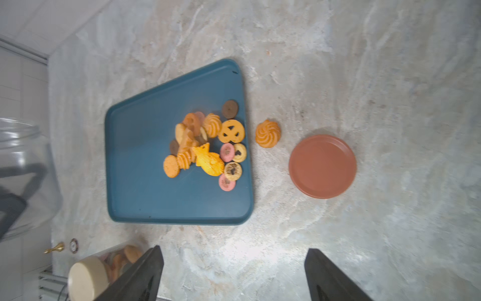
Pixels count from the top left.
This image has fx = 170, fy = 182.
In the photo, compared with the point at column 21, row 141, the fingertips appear lower.
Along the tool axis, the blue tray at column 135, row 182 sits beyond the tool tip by 268 mm.
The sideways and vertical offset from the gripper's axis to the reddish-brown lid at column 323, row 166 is 120 mm right and 21 mm down.
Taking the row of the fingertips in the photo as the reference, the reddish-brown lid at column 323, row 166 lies above it.
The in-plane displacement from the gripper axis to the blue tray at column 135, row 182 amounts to 232 mm left and 133 mm down.
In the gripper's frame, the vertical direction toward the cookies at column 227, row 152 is down.
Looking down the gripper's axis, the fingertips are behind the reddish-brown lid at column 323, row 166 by 138 mm.
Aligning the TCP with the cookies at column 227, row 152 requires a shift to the left.
